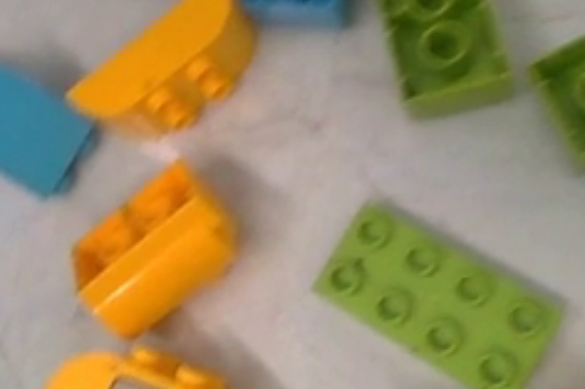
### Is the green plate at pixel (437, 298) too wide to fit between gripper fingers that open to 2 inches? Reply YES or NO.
NO

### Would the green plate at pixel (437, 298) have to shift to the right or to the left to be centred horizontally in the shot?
left

